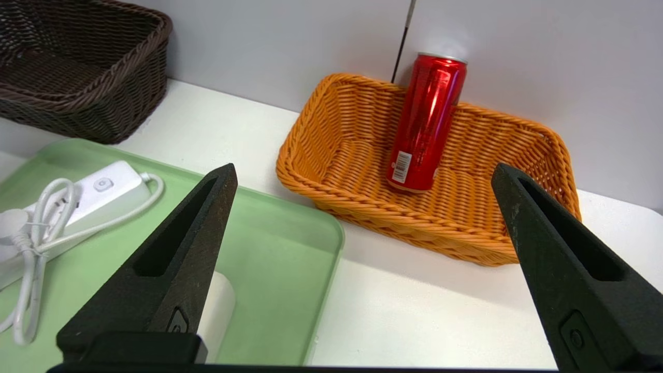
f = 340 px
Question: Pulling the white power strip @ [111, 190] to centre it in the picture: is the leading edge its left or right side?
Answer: Right

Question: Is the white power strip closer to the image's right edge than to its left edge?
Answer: No

